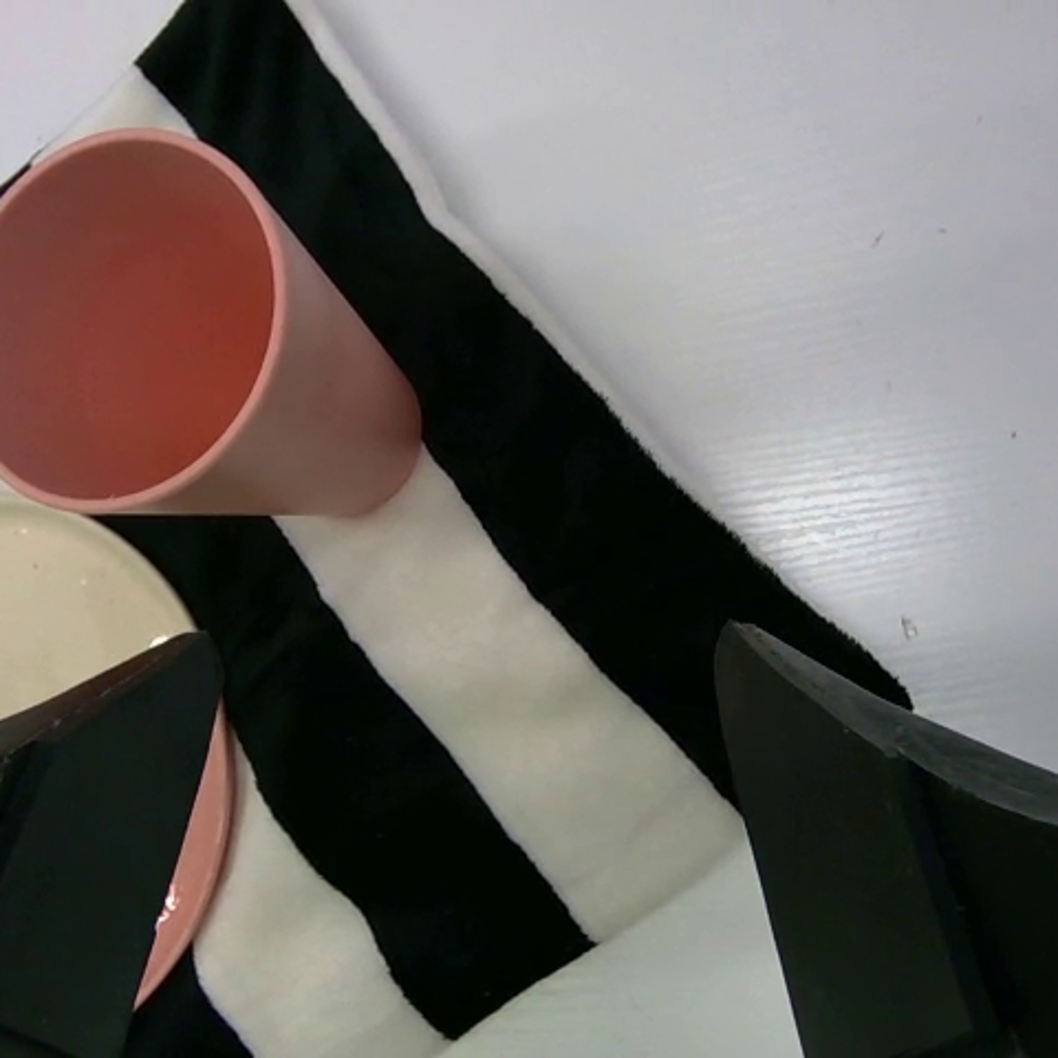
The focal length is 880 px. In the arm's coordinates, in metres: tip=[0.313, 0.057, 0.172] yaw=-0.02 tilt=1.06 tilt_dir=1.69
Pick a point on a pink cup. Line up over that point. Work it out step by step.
Pink cup: pixel (155, 353)
Spot straight below the gripper: (589, 664)
Error right in the image: about -0.112 m
Error up in the image: about 0.089 m
Image right, in the arm's axes = (cos(yaw), sin(yaw)) = (cos(-0.02), sin(-0.02)) = (1.000, -0.020)
Image up, in the arm's axes = (-sin(yaw), cos(yaw)) = (0.020, 1.000)
Move = error right * image right + error up * image up = -0.112 * (1.000, -0.020) + 0.089 * (0.020, 1.000) = (-0.110, 0.091) m
Goal = tip + move = (0.313, 0.057) + (-0.110, 0.091) = (0.203, 0.148) m
Distance to move = sqrt((-0.110)^2 + 0.091^2) = 0.143 m
Lined up before moving (within 0.02 m)? 0.143 >= 0.02, so no
